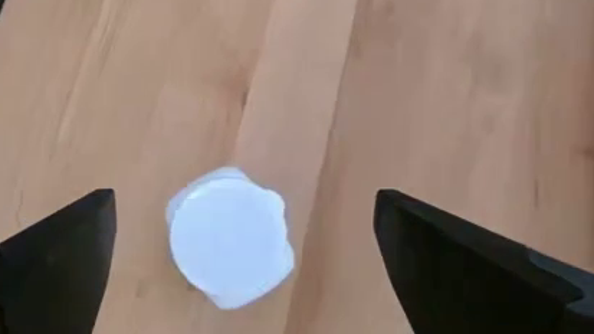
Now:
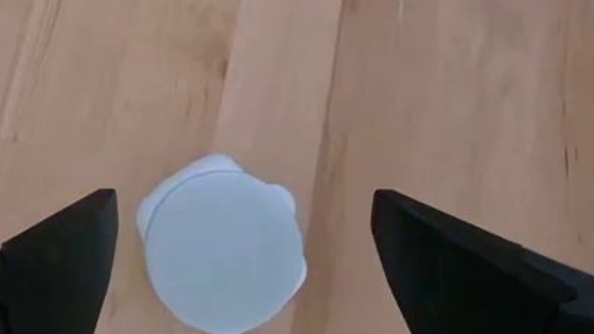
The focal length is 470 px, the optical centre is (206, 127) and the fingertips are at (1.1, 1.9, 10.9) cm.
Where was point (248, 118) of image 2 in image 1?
[261, 139]
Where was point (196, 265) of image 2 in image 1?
[210, 243]
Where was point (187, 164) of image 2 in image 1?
[207, 173]
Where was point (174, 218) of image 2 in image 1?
[197, 207]
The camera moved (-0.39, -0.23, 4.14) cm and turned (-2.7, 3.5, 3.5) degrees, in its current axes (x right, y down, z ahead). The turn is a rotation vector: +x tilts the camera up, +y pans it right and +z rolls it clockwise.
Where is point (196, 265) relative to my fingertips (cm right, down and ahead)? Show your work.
Same point in image 1: (210, 243)
Lens distortion: small
With the camera's turn undone = (210, 243) rotated by (2.7, -3.5, -3.5) degrees = (188, 220)
Parallax in y = 220 - 265 = -45 px
Pixels from centre = 220 - 127 = 93 px
Depth = (focal length * move down - pixels from centre * move ahead) / parallax = (470 * (-0.23) - 93 * 4.14) / (-45) = (-108.1 - 385.02) / (-45) = -493.12 / (-45) = 11.0 cm
Right of the camera = (x - centre x) * depth / focal length = (196 - 206) * 11.0 / 470 = -0.2 cm
Down from the camera = (y - centre y) * depth / focal length = (265 - 127) * 11.0 / 470 = 3.2 cm
Offset = (right, down, depth) - fingertips = (-0.2, 3.2, 11.0) - (1.1, 1.9, 10.9) = (-1.3, 1.3, 0.1) cm
Is that point where the fingertips would close? maybe
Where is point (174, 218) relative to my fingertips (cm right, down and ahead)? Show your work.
Same point in image 1: (197, 207)
Lens distortion: small
With the camera's turn undone = (197, 207) rotated by (2.7, -3.5, -3.5) degrees = (173, 186)
Parallax in y = 186 - 218 = -32 px
Pixels from centre = 186 - 127 = 59 px
Depth = (focal length * move down - pixels from centre * move ahead) / parallax = (470 * (-0.23) - 59 * 4.14) / (-32) = (-108.1 - 244.26) / (-32) = -352.36 / (-32) = 11.0 cm
Right of the camera = (x - centre x) * depth / focal length = (174 - 206) * 11.0 / 470 = -0.7 cm
Down from the camera = (y - centre y) * depth / focal length = (218 - 127) * 11.0 / 470 = 2.1 cm
Offset = (right, down, depth) - fingertips = (-0.7, 2.1, 11.0) - (1.1, 1.9, 10.9) = (-1.8, 0.2, 0.1) cm
Is that point where the fingertips would close? yes
